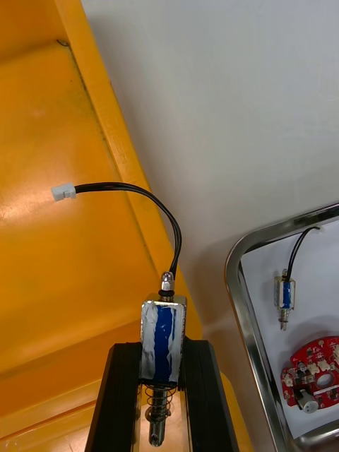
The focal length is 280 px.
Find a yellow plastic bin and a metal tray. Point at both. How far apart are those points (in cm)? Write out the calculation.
Yellow plastic bin: pixel (66, 286), depth ~ 26.3 cm
Metal tray: pixel (236, 283), depth ~ 24.5 cm
Difference across the image ~ 15.6 cm
Depth difference = 26.3 - 24.5 = 1.8 cm
Distance = sqrt(difference across the image**2 + depth difference**2) = sqrt(15.6**2 + 1.8**2) = 15.7 cm
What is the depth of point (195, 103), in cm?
26.2
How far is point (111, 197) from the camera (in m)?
0.26
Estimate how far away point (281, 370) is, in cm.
28.4
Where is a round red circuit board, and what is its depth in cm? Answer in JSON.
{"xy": [317, 368], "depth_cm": 27.0}
